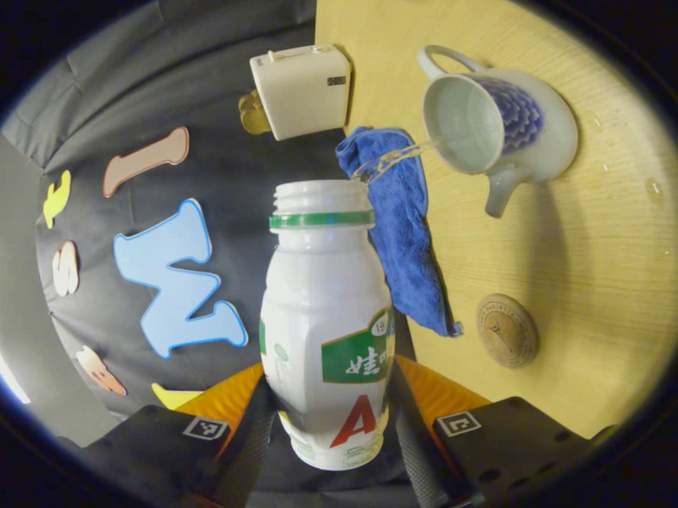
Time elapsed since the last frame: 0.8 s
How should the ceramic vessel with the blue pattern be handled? It should be held firmly by its handle and moved gently, as ceramic may break if dropped.
Give me the depth of the teapot at (x=501, y=135). Answer in a sentence. The distance from the camera to the teapot at (x=501, y=135) is 0.08 metres.
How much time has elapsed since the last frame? 0.8 s
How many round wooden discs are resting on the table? One disc
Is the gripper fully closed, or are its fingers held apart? The gripper is partly open, with its fingers held apart around an object.
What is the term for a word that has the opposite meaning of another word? An antonym
